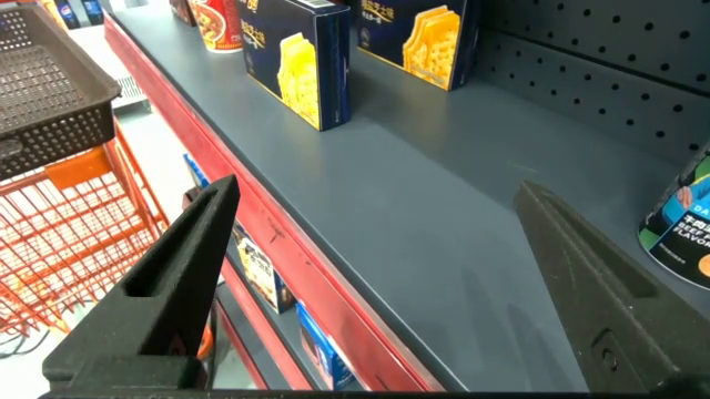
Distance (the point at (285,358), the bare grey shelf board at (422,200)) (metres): 0.451
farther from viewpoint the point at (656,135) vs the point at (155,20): point at (155,20)
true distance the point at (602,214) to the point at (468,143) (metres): 0.124
